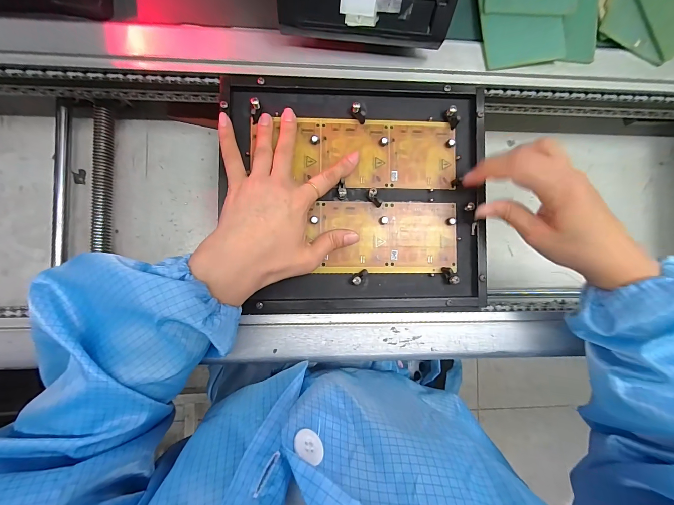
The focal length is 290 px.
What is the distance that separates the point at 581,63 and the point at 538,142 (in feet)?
0.476

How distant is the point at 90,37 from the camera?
282mm

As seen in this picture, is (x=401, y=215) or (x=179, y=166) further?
(x=179, y=166)

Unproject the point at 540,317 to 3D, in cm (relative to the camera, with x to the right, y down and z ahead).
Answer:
(21.5, 6.8, 31.1)

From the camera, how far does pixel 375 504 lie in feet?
0.537

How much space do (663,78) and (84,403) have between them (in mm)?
613

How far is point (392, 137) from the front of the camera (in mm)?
307

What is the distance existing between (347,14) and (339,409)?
0.326 metres

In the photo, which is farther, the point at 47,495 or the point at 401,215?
the point at 401,215

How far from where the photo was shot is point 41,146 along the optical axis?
38.5cm

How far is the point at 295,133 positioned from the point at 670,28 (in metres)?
0.405

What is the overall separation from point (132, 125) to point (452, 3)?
39.3cm

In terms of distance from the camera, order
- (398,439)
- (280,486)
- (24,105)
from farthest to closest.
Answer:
(24,105) > (398,439) > (280,486)

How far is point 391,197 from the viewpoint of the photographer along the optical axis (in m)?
0.309

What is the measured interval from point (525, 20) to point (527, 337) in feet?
1.067

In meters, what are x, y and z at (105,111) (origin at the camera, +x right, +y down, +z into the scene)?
(-0.277, -0.169, 0.352)

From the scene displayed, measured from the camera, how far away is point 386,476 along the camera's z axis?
0.579 ft

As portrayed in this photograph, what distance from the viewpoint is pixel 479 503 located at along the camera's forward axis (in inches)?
6.71

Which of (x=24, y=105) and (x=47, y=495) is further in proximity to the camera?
(x=24, y=105)

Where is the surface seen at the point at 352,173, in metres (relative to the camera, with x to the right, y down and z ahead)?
(0.016, -0.082, 0.305)

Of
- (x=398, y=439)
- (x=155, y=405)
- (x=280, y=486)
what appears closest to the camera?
(x=280, y=486)

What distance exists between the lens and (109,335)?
0.707 feet

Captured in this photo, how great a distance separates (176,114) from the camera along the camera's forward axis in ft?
1.286
